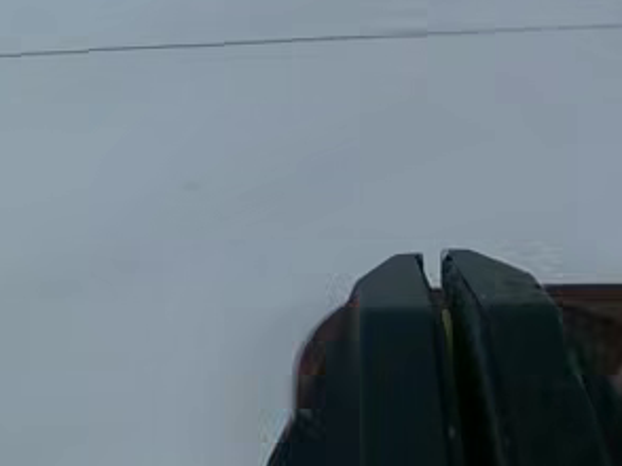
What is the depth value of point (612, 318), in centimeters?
17.8 centimeters
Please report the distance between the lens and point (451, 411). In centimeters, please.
6.6 centimeters
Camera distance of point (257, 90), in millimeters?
241 millimeters
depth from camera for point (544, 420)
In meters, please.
0.063 meters
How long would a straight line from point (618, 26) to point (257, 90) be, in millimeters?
117 millimeters
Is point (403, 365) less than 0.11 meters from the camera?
yes
